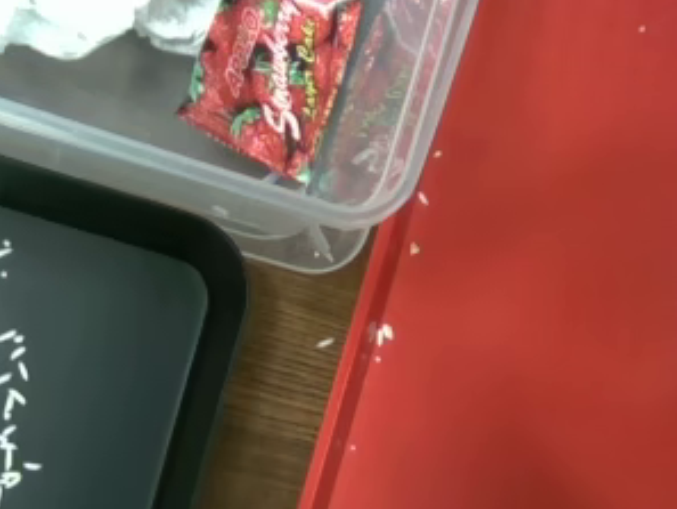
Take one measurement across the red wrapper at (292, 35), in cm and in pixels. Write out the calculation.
Real size ≈ 5.0 cm
Edges: (220, 10), (347, 55)
Size in pixels = sqrt((347 - 220)^2 + (55 - 10)^2) = 135 px
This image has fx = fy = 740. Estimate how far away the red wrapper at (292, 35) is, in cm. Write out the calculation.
Depth = focal length * real size / size in pixels = 740 * 5.0 / 135 = 27.4 cm
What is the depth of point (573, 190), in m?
0.325
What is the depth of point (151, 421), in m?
0.270
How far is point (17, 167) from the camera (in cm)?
23.4
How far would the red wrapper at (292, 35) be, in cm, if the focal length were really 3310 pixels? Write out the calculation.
Depth = focal length * real size / size in pixels = 3310 * 5.0 / 135 = 122.6 cm
